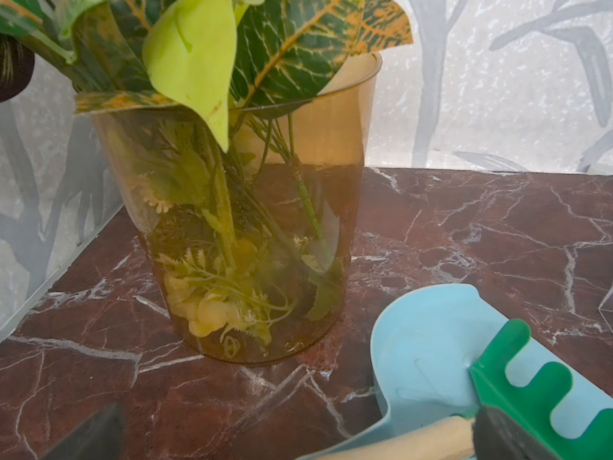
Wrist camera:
the green rake near (555, 381) distance from fingertips: 16.9 centimetres
